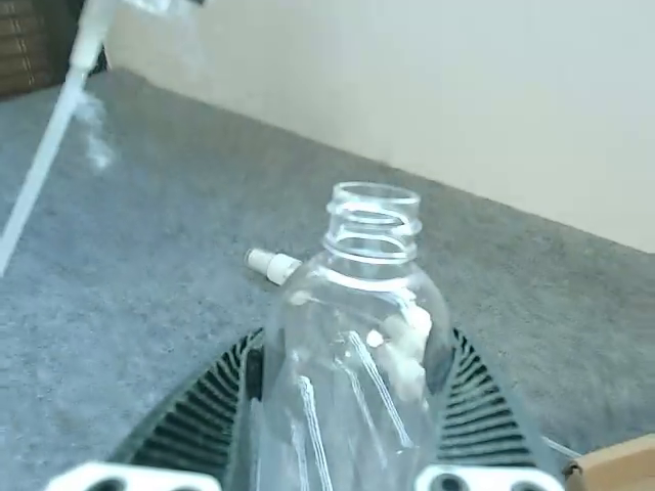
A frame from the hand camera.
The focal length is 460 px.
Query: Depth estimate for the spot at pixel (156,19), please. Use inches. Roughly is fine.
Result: About 23 in from the camera.
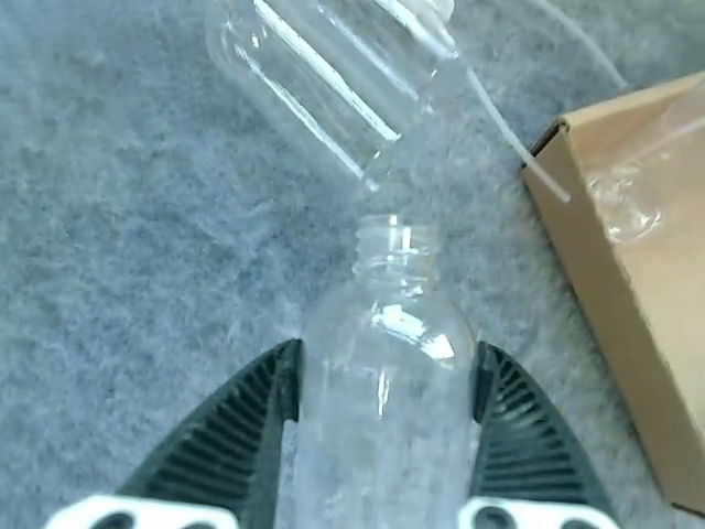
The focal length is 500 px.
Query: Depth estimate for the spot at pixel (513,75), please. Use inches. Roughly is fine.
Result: About 9 in from the camera.
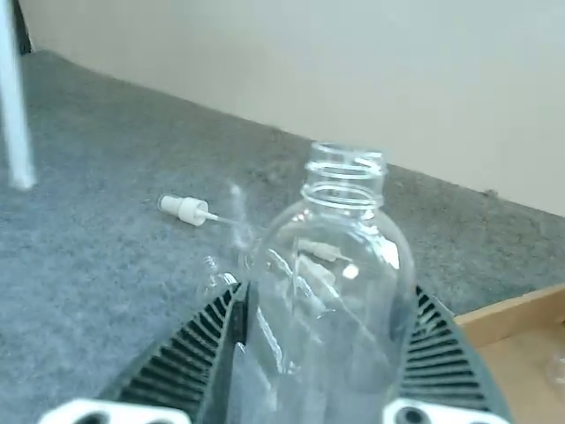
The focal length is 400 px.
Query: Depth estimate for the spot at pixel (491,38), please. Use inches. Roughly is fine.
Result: About 15 in from the camera.
